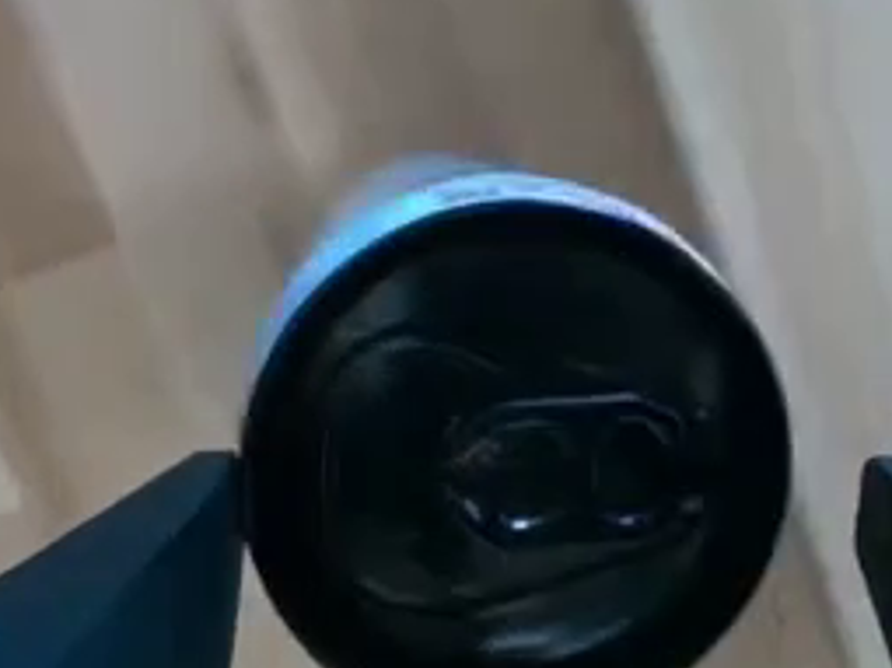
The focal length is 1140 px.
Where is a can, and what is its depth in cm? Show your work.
Location: (515, 442)
Edges: (249, 396), (781, 516)
Apparent size = √((781 - 249)² + (516 - 396)²) = 545 px
Real size ≈ 5.5 cm
Distance = focal length × real size / apparent size = 1140 × 5.5 / 545 = 11.5 cm
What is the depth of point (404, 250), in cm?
10.9
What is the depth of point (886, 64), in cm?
22.3
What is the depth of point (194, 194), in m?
0.258
